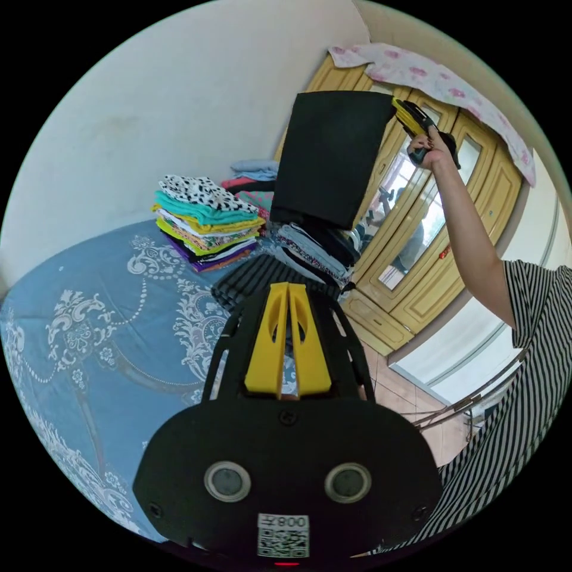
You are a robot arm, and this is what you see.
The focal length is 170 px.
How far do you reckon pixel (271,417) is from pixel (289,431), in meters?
0.008 meters.
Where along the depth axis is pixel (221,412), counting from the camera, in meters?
0.047 meters.
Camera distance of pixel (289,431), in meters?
0.043 meters.
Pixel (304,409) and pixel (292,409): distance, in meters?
0.004 meters.
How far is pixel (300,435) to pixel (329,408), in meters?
0.014 meters.
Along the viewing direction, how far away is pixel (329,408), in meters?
0.049 meters.
